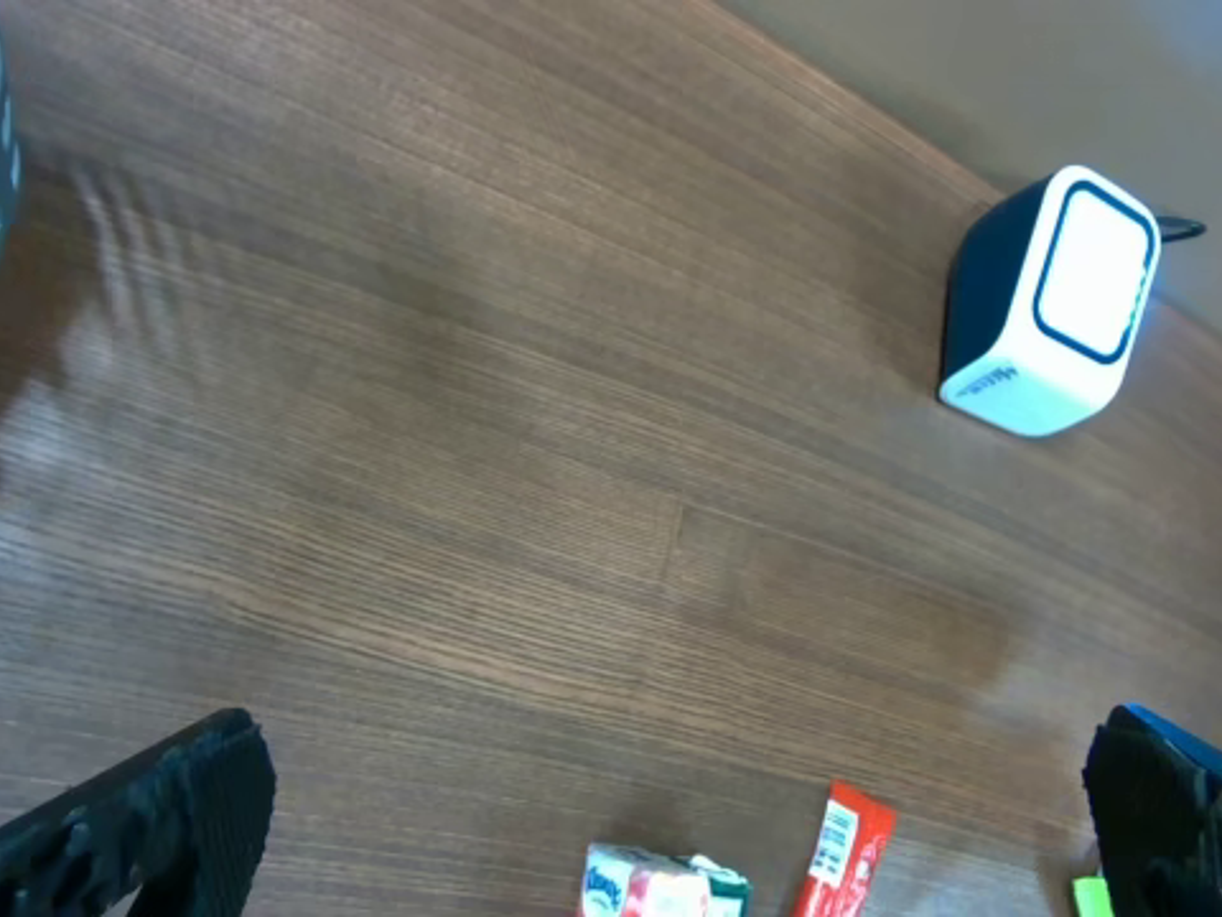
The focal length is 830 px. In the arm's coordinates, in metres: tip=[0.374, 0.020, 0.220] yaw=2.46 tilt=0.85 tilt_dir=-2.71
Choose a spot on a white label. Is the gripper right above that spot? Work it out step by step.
White label: at (838, 831)
Where the gripper would land: (385, 713)
Offset right in the picture ~ 0.199 m
Offset up in the picture ~ -0.051 m
Picture right, in the arm's axes = (cos(yaw), sin(yaw)) = (cos(2.46), sin(2.46)) = (-0.777, 0.630)
Picture up, in the arm's axes = (-sin(yaw), cos(yaw)) = (-0.630, -0.777)
Move = offset right * picture right + offset up * picture up = 0.199 * (-0.777, 0.630) + (-0.051) * (-0.630, -0.777) = (-0.122, 0.165) m
Target = tip + move = (0.374, 0.020) + (-0.122, 0.165) = (0.252, 0.185) m
Length of the move = sqrt((-0.122)**2 + 0.165**2) = 0.205 m
Lined up (within 0.02 m)? 0.205 >= 0.02, so no
